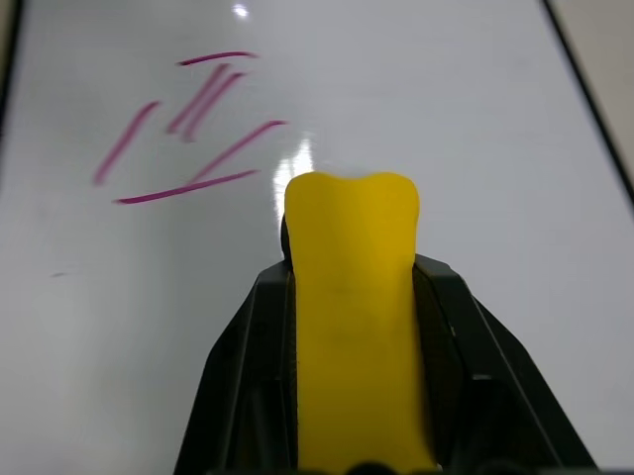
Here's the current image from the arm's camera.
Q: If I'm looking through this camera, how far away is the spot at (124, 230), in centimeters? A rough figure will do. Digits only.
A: 11
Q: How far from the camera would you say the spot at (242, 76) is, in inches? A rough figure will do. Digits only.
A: 5
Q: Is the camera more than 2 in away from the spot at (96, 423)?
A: Yes
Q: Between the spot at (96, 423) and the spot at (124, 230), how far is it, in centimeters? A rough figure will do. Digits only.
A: 5
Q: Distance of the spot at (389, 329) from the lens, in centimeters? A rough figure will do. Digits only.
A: 8
